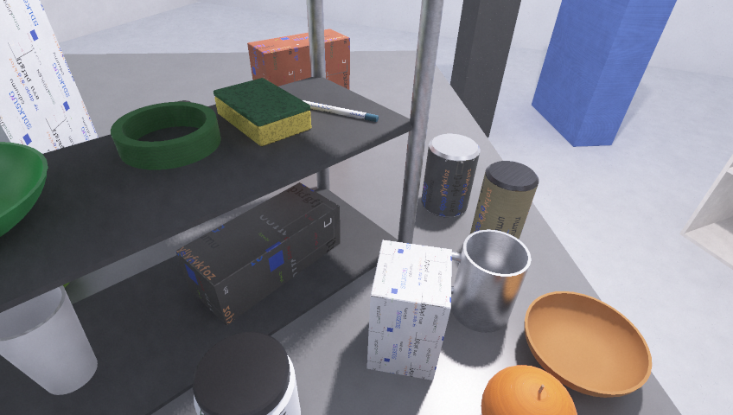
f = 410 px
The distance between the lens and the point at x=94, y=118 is eight hundred sixty-seven millimetres.
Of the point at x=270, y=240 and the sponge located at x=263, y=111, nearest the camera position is the sponge located at x=263, y=111.
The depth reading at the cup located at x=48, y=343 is three hundred fifty-four millimetres.
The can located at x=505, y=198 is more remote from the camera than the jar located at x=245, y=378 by one hundred eighty-five millimetres.
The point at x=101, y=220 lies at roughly three hundred twenty millimetres from the camera.
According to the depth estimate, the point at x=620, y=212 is one thousand six hundred sixty-one millimetres from the camera.
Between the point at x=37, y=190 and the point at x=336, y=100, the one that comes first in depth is the point at x=37, y=190.
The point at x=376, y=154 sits seven hundred eighty-one millimetres from the camera.
